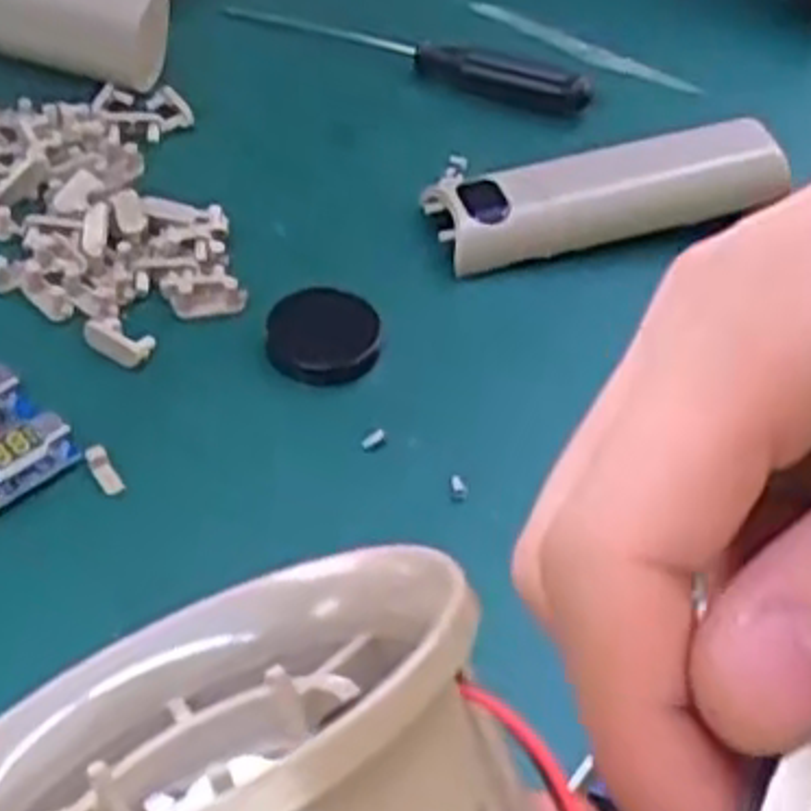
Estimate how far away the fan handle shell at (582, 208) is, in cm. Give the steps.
Opposite edges: (438, 233), (786, 155)
Real size parallel to the image plane ≈ 10.5 cm
Apparent size = √((786 - 438)² + (233 - 155)²) = 357 px
Focal length ≈ 1310 px
Depth = focal length · real size / apparent size = 1310 · 10.5 / 357 = 38.5 cm
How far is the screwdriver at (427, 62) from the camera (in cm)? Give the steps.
Opposite edges: (228, 9), (591, 101)
Real size parallel to the image plane ≈ 12.9 cm
Apparent size = √((591 - 228)² + (101 - 9)²) = 374 px
Depth = focal length · real size / apparent size = 1310 · 12.9 / 374 = 45.2 cm
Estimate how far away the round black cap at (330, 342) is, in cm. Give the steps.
Opposite edges: (265, 336), (381, 336)
Real size parallel to the image plane ≈ 3.0 cm
Apparent size = 381 - 265 = 116 px
Depth = focal length · real size / apparent size = 1310 · 3.0 / 116 = 33.9 cm
